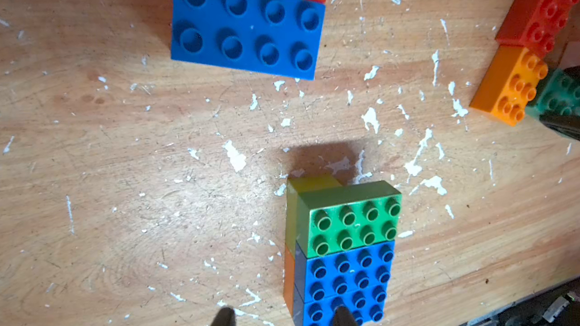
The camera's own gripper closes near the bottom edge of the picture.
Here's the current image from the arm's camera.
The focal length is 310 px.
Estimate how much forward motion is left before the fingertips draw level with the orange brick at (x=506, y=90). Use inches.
Something like 6.1 in.
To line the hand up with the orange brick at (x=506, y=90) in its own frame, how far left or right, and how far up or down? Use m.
The in-plane displacement from the gripper axis to the orange brick at (x=506, y=90) amounts to 0.163 m to the right and 0.025 m up.
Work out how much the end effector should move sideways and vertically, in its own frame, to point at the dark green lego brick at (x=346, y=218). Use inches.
To center the dark green lego brick at (x=346, y=218) on the tool axis, the gripper moves 1.5 in to the right and 1.0 in down.
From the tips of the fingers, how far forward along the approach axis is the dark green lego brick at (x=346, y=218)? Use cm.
That'd be 8.1 cm.
